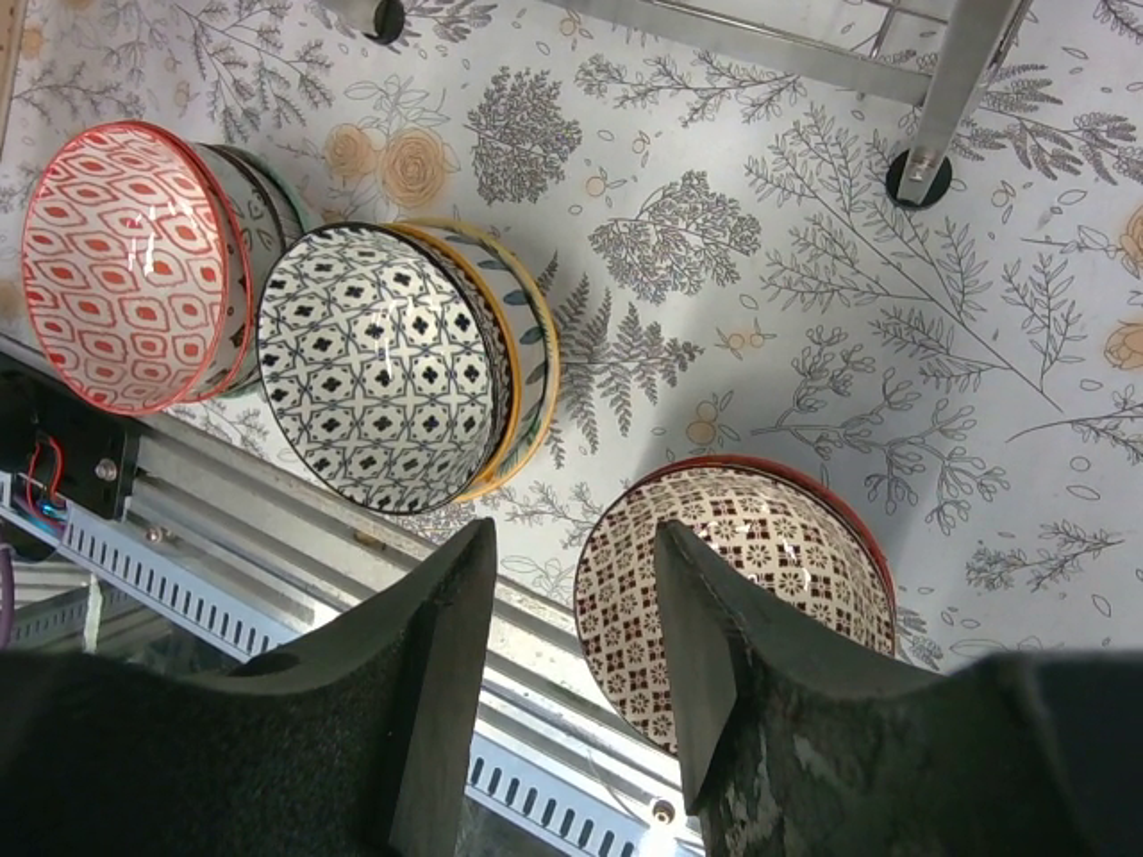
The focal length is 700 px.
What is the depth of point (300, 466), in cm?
40.2
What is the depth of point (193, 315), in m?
0.34
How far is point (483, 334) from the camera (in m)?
0.24
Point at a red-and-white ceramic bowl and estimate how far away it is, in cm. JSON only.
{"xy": [125, 266], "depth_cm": 33.3}
